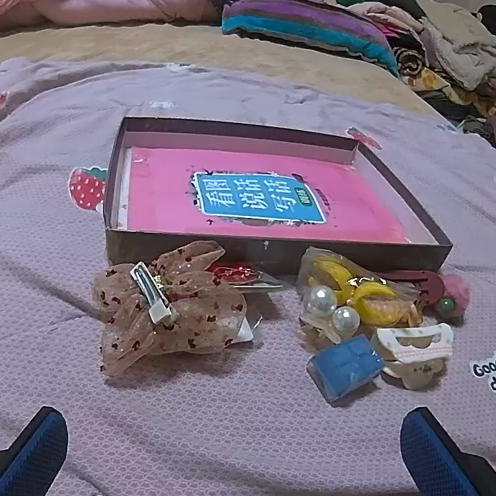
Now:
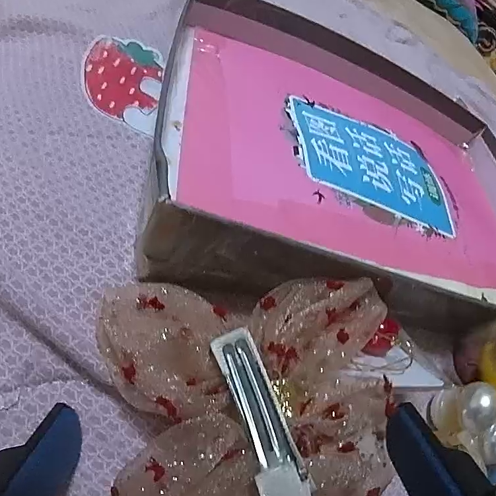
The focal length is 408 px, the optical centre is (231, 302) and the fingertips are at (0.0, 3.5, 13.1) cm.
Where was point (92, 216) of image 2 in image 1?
[86, 253]
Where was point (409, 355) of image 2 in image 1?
[281, 287]
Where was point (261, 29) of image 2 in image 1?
[173, 136]
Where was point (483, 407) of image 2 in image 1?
[320, 298]
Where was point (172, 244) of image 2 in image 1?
[117, 248]
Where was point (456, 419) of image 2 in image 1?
[307, 309]
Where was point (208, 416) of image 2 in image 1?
[131, 296]
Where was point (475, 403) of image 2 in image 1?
[313, 296]
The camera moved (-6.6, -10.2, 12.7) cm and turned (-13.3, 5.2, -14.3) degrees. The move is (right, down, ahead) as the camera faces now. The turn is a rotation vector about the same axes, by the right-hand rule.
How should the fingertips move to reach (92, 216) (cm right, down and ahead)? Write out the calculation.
Match in image 1: (86, 253)
Lens distortion: small
Without the rotation = (86, 253) rotated by (13.3, -5.2, 14.3) degrees = (62, 105)
Shift in y = 105 − 216 = -111 px
Pixels from centre = 105 − 302 = -197 px
Depth = (focal length × move down − pixels from centre × move ahead) ÷ shift = (408 × (-10.2) − (-197) × 12.7) ÷ (-111) = (-4161.6 − (-2501.9)) ÷ (-111) = -1659.7 ÷ (-111) = 15.0 cm
Right of the camera ≈ -5.4 cm
Down from the camera ≈ -3.4 cm
From the fingertips = (right, down, depth) − fingertips = (-5.4, -3.4, 15.0) − (0.0, 3.5, 13.1) = (-5.4, -6.9, 1.9) cm
Is that point where the fingertips would close? no
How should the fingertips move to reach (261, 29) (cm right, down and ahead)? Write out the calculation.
Match in image 1: (173, 136)
Lens distortion: too large to triangulate
Depth by eye ≈ 25.3 cm
Right of the camera ≈ 2.2 cm
Down from the camera ≈ -20.3 cm
From the fingertips = (right, down, depth) − fingertips = (2.2, -20.3, 25.3) − (0.0, 3.5, 13.1) = (2.2, -23.8, 12.2) cm
Is that point where the fingertips would close? no
